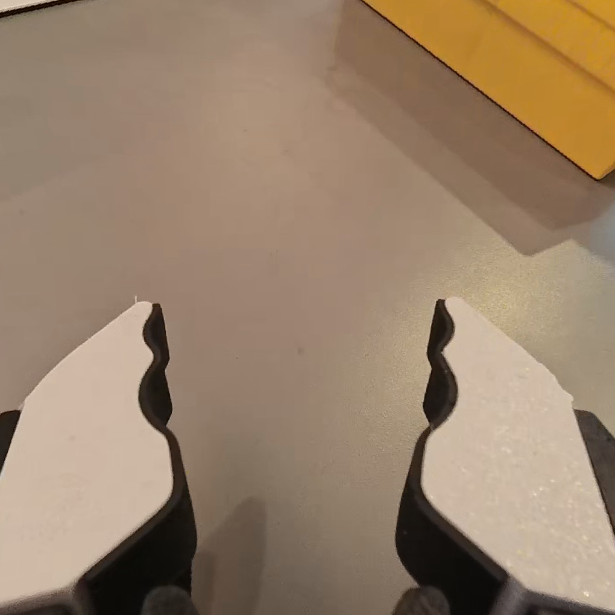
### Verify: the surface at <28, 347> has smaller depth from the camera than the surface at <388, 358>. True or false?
True.

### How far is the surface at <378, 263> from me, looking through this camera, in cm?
Looks like 24.9 cm.

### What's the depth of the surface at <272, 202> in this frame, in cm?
Estimated at 25.5 cm.

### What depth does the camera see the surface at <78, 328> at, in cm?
I'd say 18.4 cm.

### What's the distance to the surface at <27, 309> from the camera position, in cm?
I'd estimate 18.4 cm.

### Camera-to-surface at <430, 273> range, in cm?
Maybe 25.5 cm.

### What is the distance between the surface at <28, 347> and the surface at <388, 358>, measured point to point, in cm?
Around 14.4 cm.

